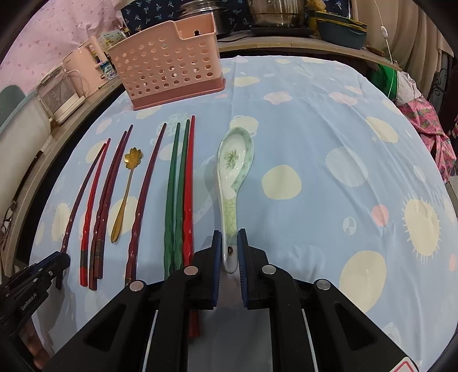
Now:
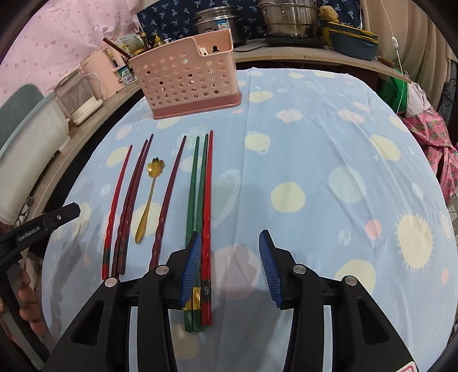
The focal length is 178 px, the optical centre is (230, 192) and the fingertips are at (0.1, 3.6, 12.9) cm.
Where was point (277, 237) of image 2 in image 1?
[272, 228]
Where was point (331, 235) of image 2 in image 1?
[334, 223]
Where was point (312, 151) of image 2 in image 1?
[305, 132]
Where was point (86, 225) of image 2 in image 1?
[65, 226]
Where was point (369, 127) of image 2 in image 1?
[363, 109]
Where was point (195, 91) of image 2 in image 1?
[175, 77]
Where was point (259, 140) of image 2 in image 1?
[246, 124]
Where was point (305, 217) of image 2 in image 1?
[303, 204]
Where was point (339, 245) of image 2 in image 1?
[344, 234]
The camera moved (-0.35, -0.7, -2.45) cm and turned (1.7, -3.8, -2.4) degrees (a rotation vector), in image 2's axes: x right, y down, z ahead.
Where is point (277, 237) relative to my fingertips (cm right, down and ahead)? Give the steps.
Match in image 1: (272, 228)
Lens distortion: small
With the camera's turn undone = (272, 228) rotated by (-1.7, 3.8, 2.4) degrees = (283, 236)
Disparity in x = 283 − 277 = 6 px, too small to triangulate
Depth by eye ≈ 14.6 cm
Right of the camera ≈ 4.1 cm
Down from the camera ≈ 3.9 cm
From the fingertips = (right, down, depth) − fingertips = (4.1, 3.9, 14.6) − (0.1, 3.6, 12.9) = (4.0, 0.3, 1.7) cm
Would the fingertips close on that exact spot? no
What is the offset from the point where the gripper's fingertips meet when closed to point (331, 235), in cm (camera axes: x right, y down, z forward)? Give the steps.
Match in image 1: (334, 223)
Lens distortion: too large to triangulate
Depth by eye ≈ 13.5 cm
Right of the camera ≈ 8.9 cm
Down from the camera ≈ 3.8 cm
From the fingertips = (right, down, depth) − fingertips = (8.9, 3.8, 13.5) − (0.1, 3.6, 12.9) = (8.8, 0.2, 0.6) cm
Would the fingertips close on that exact spot? no
